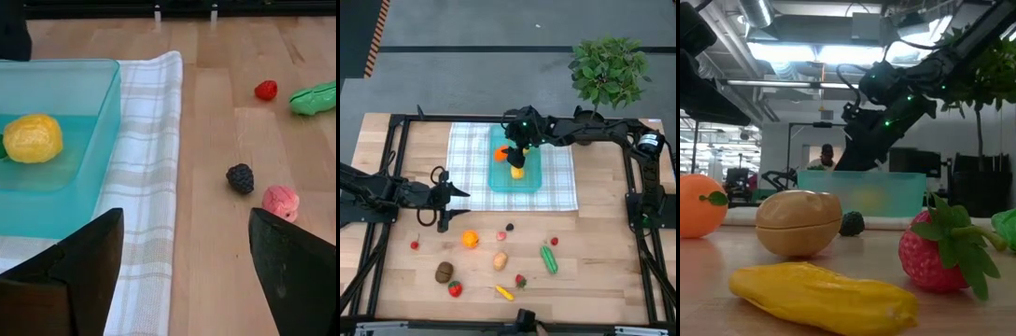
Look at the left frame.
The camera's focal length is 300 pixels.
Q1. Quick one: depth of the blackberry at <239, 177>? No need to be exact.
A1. 263 mm

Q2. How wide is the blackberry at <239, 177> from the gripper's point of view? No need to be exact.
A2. 22 mm

